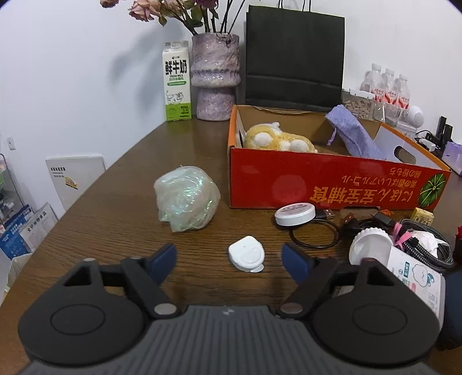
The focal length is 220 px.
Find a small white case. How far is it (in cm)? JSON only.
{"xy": [246, 257], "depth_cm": 16.5}
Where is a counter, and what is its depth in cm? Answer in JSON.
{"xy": [115, 213], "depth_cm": 22.9}
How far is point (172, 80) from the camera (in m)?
0.514
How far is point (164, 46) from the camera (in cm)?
47.7
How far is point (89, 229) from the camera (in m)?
0.204
